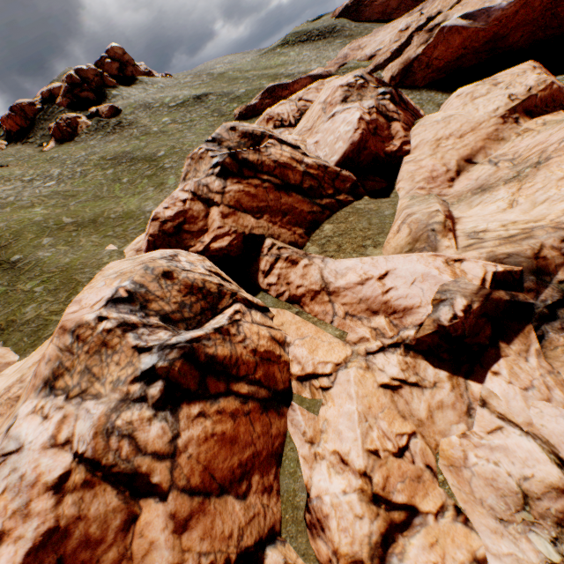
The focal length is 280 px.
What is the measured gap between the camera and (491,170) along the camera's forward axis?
1916 cm

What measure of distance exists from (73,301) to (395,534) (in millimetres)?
15434

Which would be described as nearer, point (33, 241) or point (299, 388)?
point (299, 388)

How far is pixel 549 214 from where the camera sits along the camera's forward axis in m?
14.3

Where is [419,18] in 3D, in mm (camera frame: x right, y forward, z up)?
(20500, 42188, 39353)

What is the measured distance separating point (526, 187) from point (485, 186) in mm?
2590

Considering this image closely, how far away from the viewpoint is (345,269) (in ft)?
55.5

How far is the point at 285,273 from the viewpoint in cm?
1780

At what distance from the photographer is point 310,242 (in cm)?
2053

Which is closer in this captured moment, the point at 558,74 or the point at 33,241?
the point at 33,241

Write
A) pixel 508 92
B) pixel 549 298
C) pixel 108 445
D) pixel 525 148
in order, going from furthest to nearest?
pixel 508 92 → pixel 525 148 → pixel 549 298 → pixel 108 445

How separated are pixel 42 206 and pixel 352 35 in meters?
67.3

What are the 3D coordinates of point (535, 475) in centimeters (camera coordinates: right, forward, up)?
(808, 899, -617)

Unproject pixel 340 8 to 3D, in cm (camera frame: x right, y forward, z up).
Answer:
(1472, 7081, 6871)

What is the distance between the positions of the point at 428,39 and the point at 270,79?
2736cm

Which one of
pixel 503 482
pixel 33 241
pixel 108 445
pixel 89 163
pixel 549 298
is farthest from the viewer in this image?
pixel 89 163

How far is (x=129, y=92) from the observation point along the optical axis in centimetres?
5578

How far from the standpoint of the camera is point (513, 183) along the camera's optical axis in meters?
17.1

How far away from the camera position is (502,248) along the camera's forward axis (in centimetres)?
1360

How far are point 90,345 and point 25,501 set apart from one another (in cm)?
453

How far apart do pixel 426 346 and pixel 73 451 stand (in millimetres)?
13634

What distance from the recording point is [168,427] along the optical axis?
9188 mm

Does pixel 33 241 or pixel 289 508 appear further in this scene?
pixel 33 241
